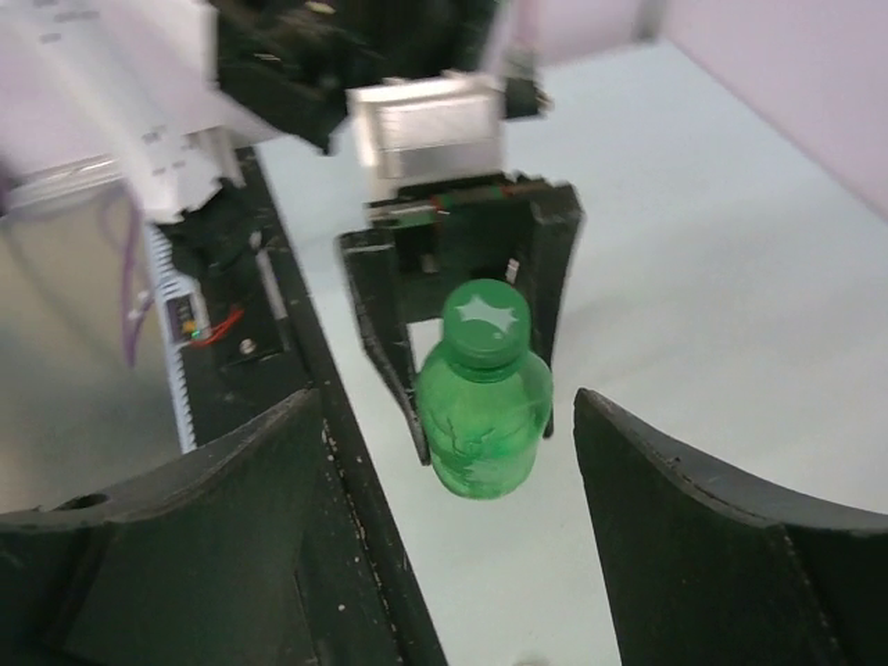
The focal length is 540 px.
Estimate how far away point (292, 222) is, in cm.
68.1
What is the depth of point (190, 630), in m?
0.075
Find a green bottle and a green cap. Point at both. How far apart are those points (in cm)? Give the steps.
Green bottle: pixel (482, 382), depth: about 19.3 cm
Green cap: pixel (486, 319), depth: about 17.6 cm
Difference across the image: about 2.2 cm
Depth difference = 19.3 - 17.6 = 1.7 cm
Straight-line distance = sqrt(difference across the image^2 + depth difference^2) = sqrt(2.2^2 + 1.7^2) = 2.8 cm
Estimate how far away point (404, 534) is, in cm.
47.5
